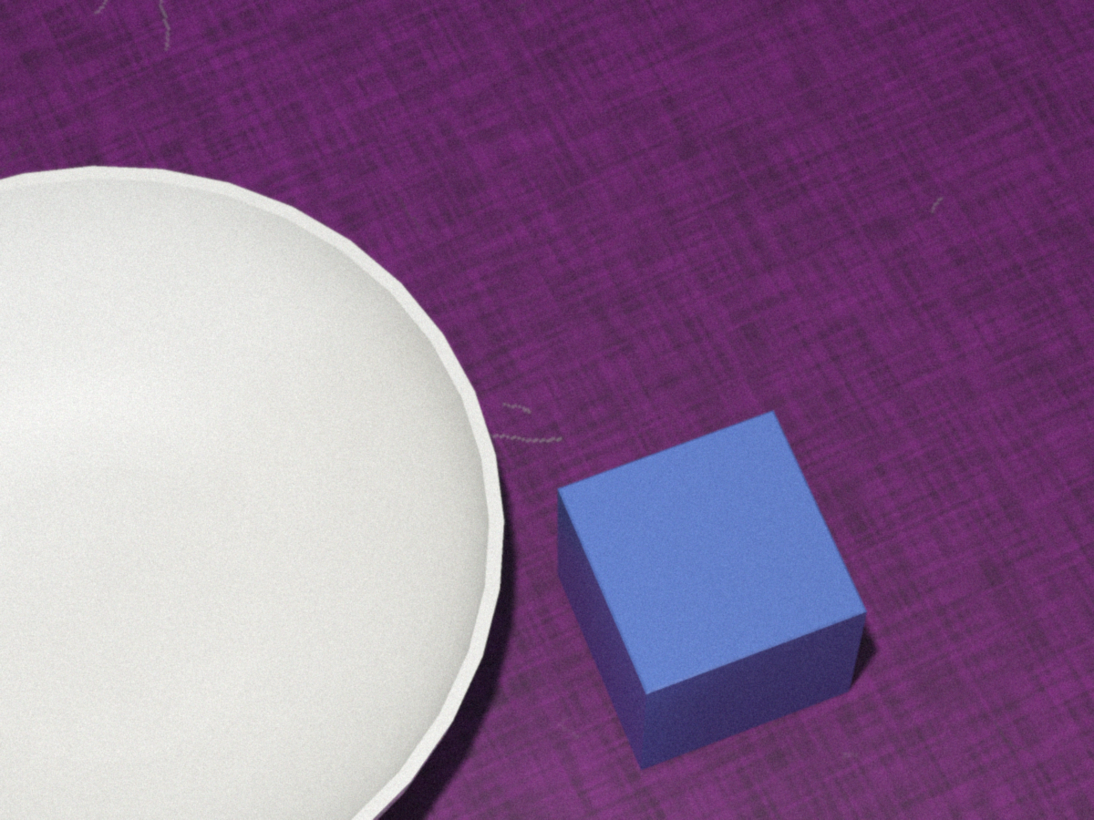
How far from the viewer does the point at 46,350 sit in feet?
2.51

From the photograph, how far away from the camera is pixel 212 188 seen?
2.436 feet

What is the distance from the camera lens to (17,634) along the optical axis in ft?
2.45

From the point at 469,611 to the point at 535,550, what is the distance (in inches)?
1.84

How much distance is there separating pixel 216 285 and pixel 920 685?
17.9cm

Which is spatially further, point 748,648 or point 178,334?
point 178,334

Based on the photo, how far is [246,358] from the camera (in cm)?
76.3

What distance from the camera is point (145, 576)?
0.75 meters

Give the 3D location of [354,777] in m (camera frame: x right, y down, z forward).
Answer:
(-0.040, 0.077, 0.715)

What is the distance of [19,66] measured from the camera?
31.93 inches

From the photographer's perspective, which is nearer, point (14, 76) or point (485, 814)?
point (485, 814)

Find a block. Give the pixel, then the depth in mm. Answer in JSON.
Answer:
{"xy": [707, 589], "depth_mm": 702}

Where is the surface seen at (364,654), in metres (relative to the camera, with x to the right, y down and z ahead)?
(-0.040, 0.053, 0.737)

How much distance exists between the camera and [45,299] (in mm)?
763

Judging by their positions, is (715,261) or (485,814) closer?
(485,814)

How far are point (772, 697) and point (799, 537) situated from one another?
0.04m

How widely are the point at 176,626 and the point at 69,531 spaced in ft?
0.11

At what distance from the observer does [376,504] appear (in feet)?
2.46
